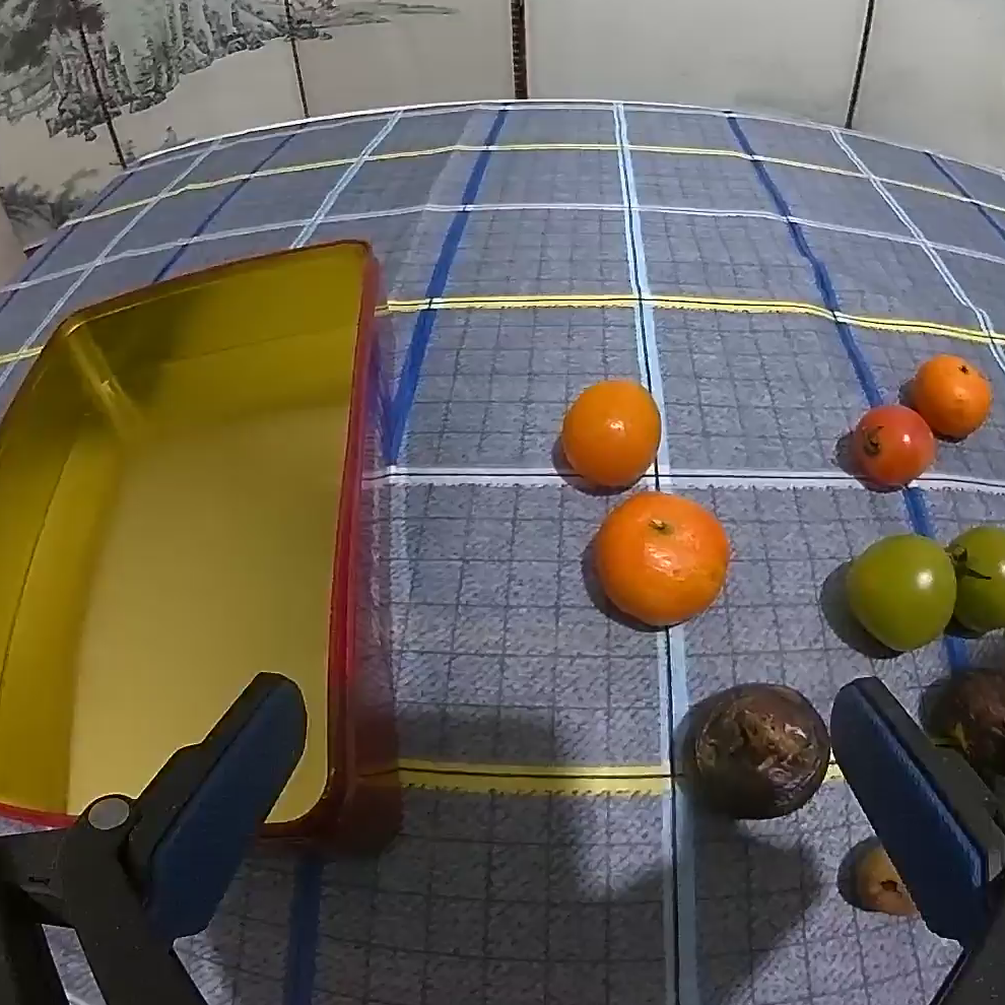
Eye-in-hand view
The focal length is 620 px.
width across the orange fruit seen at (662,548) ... 40 millimeters
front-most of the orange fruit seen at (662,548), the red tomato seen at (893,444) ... The orange fruit
